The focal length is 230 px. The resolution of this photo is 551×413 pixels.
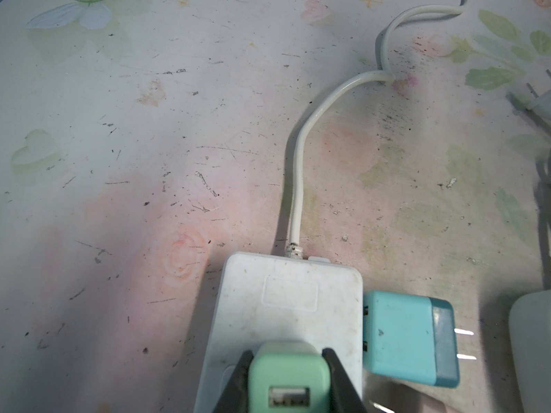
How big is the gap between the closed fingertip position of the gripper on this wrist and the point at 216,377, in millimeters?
40

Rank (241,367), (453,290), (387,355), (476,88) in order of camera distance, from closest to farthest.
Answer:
(241,367)
(387,355)
(453,290)
(476,88)

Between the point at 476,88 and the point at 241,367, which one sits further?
the point at 476,88

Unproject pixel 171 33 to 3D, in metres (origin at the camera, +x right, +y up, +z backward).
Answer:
(-0.108, 0.168, -0.264)

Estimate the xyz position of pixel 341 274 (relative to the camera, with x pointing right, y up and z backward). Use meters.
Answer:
(0.037, -0.036, -0.125)

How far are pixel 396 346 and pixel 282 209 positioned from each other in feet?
0.35

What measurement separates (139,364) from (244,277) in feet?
0.28

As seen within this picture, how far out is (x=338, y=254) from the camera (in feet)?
0.53

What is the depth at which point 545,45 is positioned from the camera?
24.4 centimetres

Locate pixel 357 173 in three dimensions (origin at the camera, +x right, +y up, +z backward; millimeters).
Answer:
(67, 24, -186)

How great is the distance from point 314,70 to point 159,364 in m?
0.26

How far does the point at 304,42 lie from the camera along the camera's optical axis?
25.4 cm

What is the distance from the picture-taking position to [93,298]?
15.5 centimetres

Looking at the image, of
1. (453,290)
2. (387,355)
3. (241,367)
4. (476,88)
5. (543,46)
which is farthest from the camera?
(543,46)

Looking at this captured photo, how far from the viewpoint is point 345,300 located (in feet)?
0.39

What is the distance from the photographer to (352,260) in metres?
0.16

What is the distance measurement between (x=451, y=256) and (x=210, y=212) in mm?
178

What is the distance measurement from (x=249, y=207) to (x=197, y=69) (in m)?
0.15

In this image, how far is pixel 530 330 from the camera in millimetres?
121

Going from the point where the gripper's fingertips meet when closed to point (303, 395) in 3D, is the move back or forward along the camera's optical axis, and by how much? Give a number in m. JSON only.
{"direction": "back", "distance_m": 0.023}

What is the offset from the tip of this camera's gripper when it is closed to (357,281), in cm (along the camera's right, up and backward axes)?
(4.2, 1.9, -3.4)

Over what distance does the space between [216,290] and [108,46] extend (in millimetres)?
263

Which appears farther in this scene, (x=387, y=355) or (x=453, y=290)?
(x=453, y=290)

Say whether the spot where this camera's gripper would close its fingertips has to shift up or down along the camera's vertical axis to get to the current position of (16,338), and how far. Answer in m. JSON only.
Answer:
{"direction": "down", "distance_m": 0.019}

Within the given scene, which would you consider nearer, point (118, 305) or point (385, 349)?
point (385, 349)

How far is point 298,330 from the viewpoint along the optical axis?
114 millimetres

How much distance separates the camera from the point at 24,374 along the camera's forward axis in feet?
0.45
